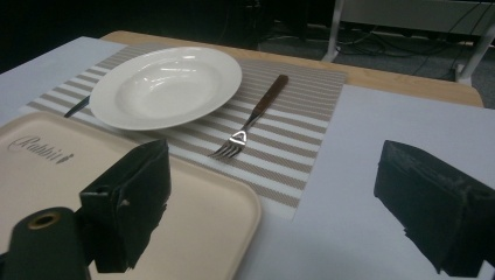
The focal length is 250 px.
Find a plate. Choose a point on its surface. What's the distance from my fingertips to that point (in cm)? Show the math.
Where the fingertips would meet: at (267, 154), depth ≈ 11.2 cm
Plate: at (172, 84), depth ≈ 40.7 cm
Forward = object depth − fingertip depth = 40.7 − 11.2 = 29.5 cm
Right of the fingertips ≈ -12.9 cm
Down from the fingertips ≈ -9.5 cm
Distance = √(forward² + right² + down²) = √(29.5² + (-12.9)² + (-9.5)²) = 33.6 cm
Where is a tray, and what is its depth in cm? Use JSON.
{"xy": [57, 153], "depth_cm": 31.6}
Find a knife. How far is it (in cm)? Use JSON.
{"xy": [83, 103], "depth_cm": 39.4}
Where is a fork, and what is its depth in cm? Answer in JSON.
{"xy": [234, 144], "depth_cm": 31.0}
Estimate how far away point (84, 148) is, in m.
0.318
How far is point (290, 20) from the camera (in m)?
1.792
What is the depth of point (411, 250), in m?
0.210
